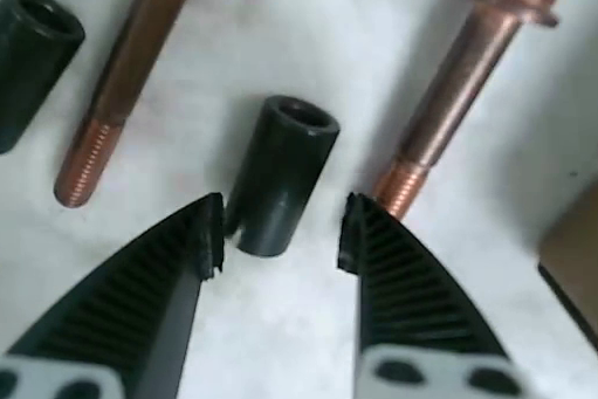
Grasp planning: width of the sleeve at (284, 162)?
about 1.8 centimetres
Okay, and how long is the sleeve at (284, 162)?
about 4.0 centimetres
How far is the sleeve at (284, 162) from me, looking through this camera?
about 11.7 centimetres
